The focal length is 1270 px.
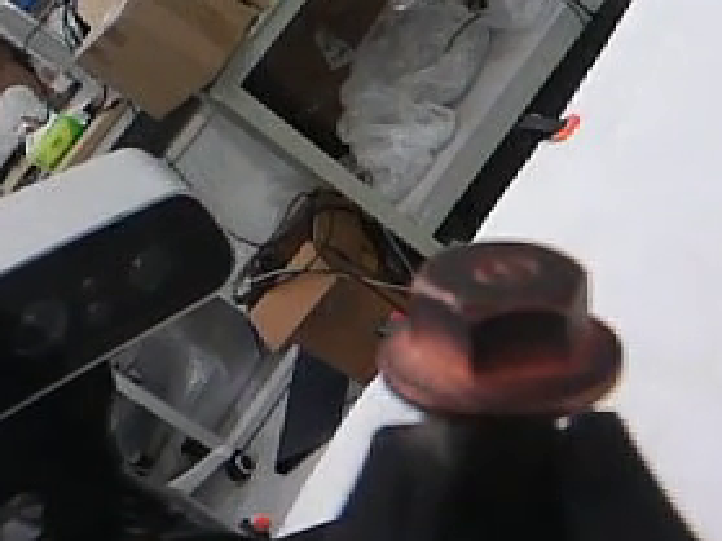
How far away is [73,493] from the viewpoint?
257mm

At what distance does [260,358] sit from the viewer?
9.714 feet

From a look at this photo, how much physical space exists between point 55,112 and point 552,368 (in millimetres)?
3405

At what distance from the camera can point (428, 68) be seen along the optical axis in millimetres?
2545

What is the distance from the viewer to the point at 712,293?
534 millimetres

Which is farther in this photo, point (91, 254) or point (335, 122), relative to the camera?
point (335, 122)

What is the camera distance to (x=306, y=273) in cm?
242.8

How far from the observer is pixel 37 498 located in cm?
25.4

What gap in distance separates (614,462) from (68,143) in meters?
2.85

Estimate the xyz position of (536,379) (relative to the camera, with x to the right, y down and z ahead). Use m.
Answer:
(0.013, 0.008, 0.095)

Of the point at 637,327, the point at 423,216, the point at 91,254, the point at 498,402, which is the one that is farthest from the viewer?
the point at 423,216

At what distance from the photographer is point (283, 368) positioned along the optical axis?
284.4 centimetres

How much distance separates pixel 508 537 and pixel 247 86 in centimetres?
252.0

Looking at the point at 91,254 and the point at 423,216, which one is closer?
the point at 91,254

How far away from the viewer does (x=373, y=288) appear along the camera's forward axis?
7.871 ft

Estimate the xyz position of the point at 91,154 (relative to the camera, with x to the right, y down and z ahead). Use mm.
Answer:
(-547, -241, 2656)

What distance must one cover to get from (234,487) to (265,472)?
0.11 m

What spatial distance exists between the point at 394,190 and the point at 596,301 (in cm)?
189.4

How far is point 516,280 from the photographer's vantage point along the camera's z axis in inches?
3.89

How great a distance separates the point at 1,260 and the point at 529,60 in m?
2.26

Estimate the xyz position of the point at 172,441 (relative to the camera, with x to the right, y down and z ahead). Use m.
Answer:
(-0.417, 0.376, 2.963)

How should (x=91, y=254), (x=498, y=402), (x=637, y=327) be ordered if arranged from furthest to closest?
(x=637, y=327)
(x=91, y=254)
(x=498, y=402)
